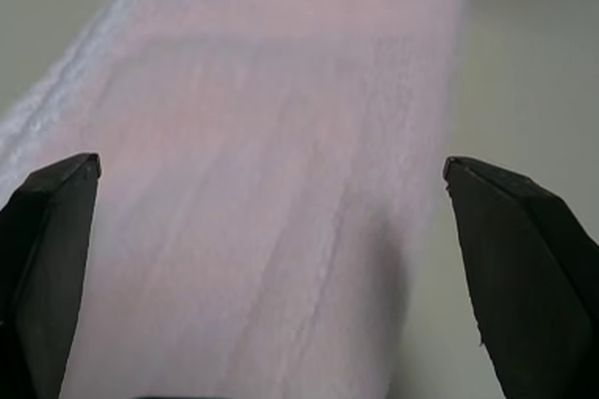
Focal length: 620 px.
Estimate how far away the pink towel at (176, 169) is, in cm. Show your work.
Real size: about 12.4 cm
Endpoints: (36, 85), (404, 308)
Size in pixels = sqrt((404 - 36)^2 + (308 - 85)^2) = 430 px
Depth = focal length * real size / size in pixels = 620 * 12.4 / 430 = 17.9 cm
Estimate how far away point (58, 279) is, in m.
0.096
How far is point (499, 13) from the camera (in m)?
0.223
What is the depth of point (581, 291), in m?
0.078
